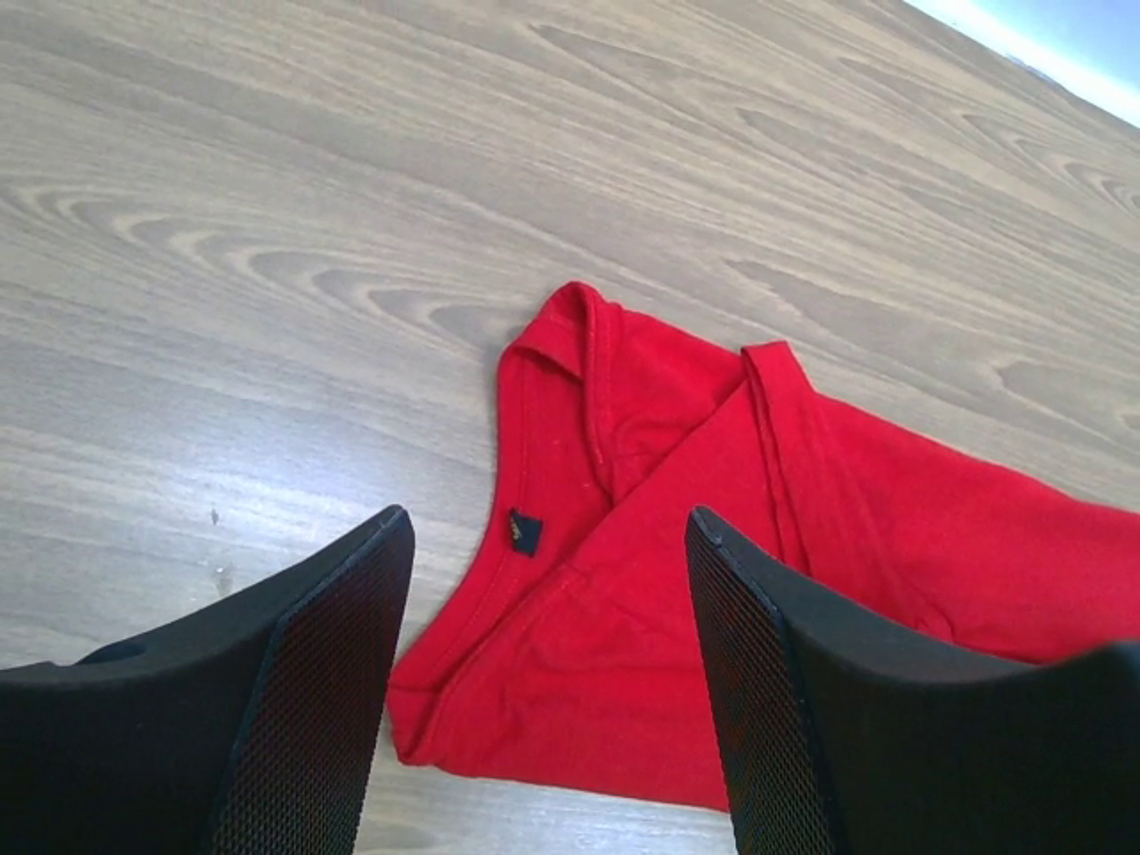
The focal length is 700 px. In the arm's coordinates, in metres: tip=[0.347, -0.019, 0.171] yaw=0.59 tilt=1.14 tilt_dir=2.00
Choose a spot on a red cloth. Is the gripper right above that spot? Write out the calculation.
Red cloth: at (556, 672)
Where the gripper would land: (438, 564)
Gap right in the image ~ 0.050 m
Gap up in the image ~ -0.043 m
Image right, in the arm's axes = (cos(yaw), sin(yaw)) = (cos(0.59), sin(0.59)) = (0.831, 0.556)
Image up, in the arm's axes = (-sin(yaw), cos(yaw)) = (-0.556, 0.831)
Move = gap right * image right + gap up * image up = 0.050 * (0.831, 0.556) + (-0.043) * (-0.556, 0.831) = (0.065, -0.008) m
Goal = tip + move = (0.347, -0.019) + (0.065, -0.008) = (0.412, -0.027) m
Distance to move = sqrt(0.065**2 + (-0.008)**2) = 0.065 m
Lined up (within 0.02 m)? 0.065 >= 0.02, so no
